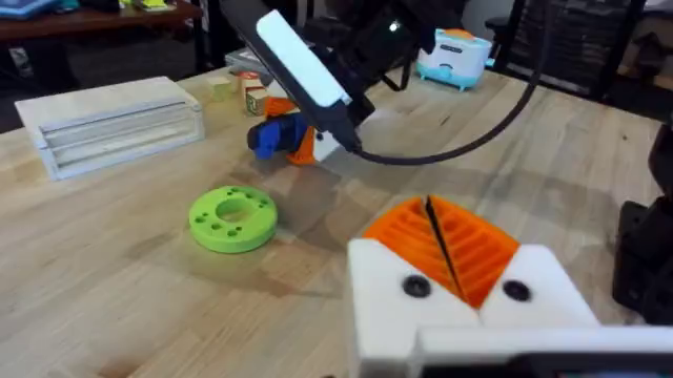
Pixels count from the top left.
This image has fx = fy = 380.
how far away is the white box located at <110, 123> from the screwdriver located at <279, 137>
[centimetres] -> 20.7 centimetres
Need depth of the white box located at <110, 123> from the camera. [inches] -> 18.5 inches
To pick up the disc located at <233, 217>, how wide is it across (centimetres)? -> 8.7 centimetres
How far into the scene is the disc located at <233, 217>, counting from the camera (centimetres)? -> 40.9 centimetres
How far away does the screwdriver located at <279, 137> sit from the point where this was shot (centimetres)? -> 47.0 centimetres
